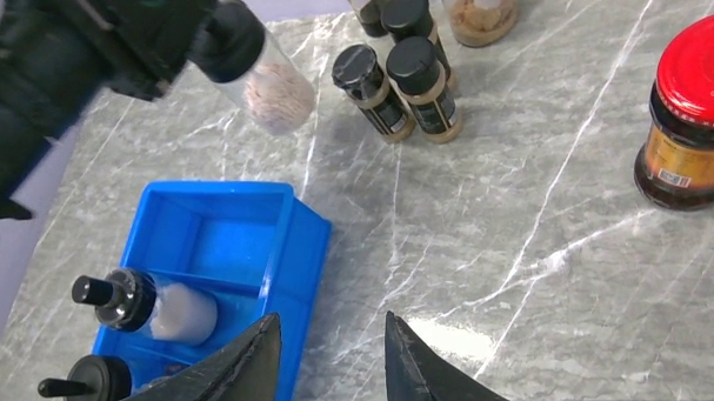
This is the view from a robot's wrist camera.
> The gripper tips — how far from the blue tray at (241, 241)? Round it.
approximately 39 centimeters
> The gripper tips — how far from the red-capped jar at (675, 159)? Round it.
approximately 27 centimeters
